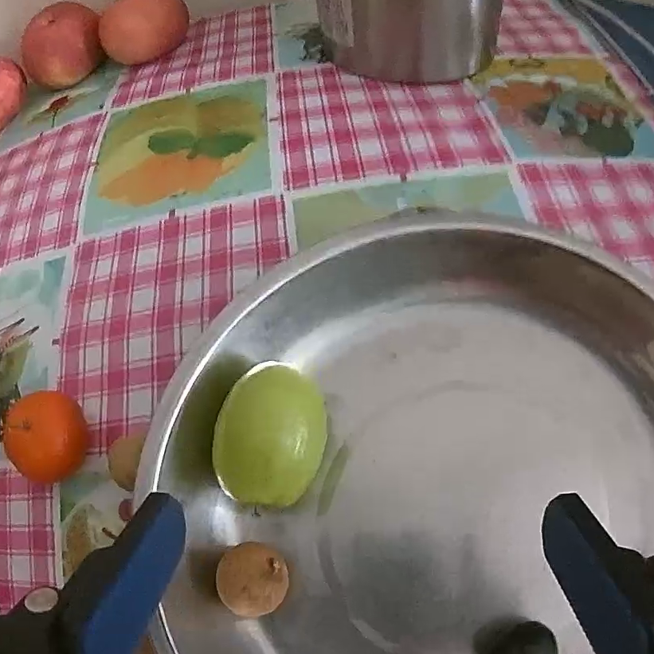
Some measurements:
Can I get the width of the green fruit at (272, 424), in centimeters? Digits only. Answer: 3.8
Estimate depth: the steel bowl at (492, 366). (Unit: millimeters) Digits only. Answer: 195
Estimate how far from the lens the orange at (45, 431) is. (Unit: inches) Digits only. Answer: 6.4
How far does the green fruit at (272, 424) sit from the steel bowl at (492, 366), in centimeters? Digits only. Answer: 9.4
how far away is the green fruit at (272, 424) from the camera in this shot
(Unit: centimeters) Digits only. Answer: 15.5
